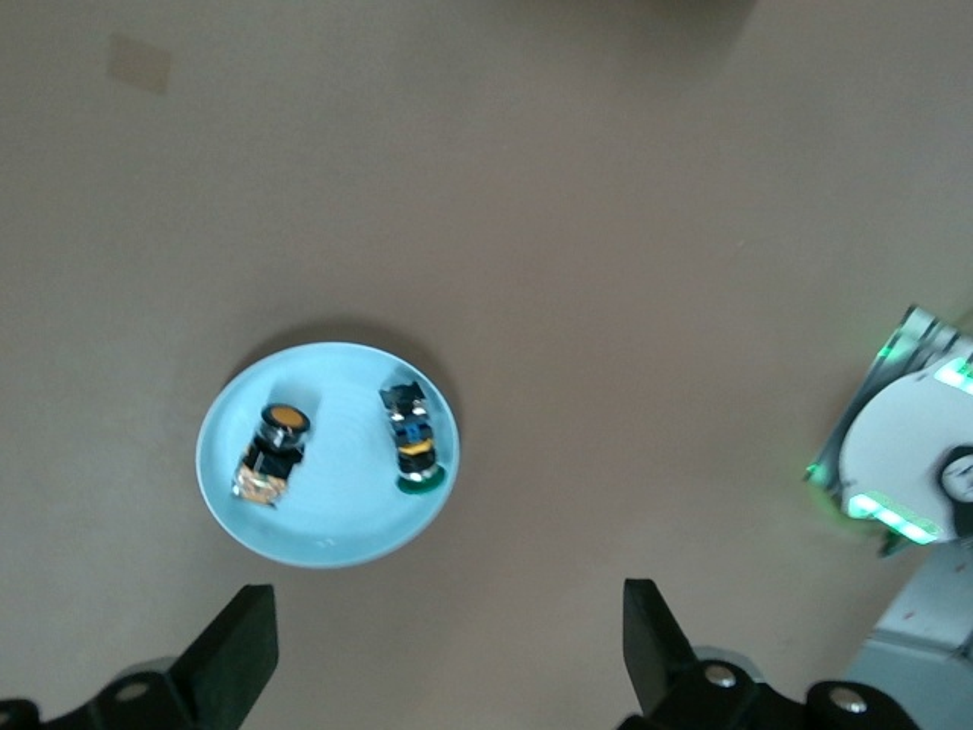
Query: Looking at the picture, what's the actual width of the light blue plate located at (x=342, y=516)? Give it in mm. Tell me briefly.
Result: Width-wise, the light blue plate located at (x=342, y=516) comes in at 185 mm.
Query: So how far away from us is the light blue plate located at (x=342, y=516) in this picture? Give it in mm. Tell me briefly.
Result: Along the camera's viewing axis, the light blue plate located at (x=342, y=516) is 464 mm out.
